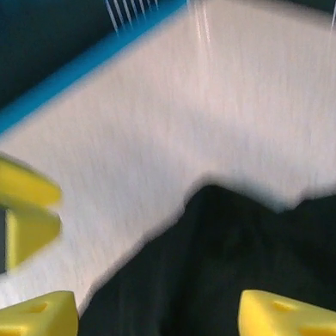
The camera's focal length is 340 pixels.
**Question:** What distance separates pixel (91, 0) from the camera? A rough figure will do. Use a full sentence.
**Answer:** Seen from the camera, pixel (91, 0) lies at a depth of 646 mm.

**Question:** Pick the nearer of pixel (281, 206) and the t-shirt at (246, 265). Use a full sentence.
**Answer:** Between pixel (281, 206) and the t-shirt at (246, 265), the lens is nearest to the t-shirt at (246, 265).

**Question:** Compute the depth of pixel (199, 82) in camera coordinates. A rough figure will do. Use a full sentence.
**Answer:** The estimated depth of pixel (199, 82) from the camera is 551 mm.

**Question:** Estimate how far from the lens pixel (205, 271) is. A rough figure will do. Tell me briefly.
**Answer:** Measured from the camera, pixel (205, 271) is 276 mm away.

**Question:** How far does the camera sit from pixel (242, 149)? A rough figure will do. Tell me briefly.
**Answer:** In camera coordinates, pixel (242, 149) has a depth of 453 mm.

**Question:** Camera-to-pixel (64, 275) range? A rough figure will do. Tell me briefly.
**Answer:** The depth at pixel (64, 275) is 396 mm.

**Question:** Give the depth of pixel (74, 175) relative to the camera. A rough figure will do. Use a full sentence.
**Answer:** Seen from the camera, pixel (74, 175) lies at a depth of 488 mm.

